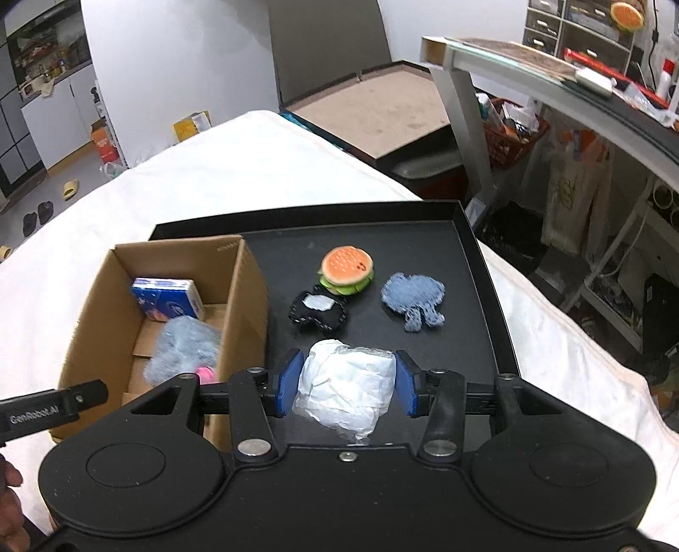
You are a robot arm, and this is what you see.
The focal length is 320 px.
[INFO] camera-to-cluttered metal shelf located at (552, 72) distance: 9.3 inches
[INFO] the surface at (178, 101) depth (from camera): 47.0 inches
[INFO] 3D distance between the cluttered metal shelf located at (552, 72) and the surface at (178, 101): 61.1 inches
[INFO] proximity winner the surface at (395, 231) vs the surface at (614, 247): The surface at (395, 231)
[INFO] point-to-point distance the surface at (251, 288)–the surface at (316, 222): 6.3 inches
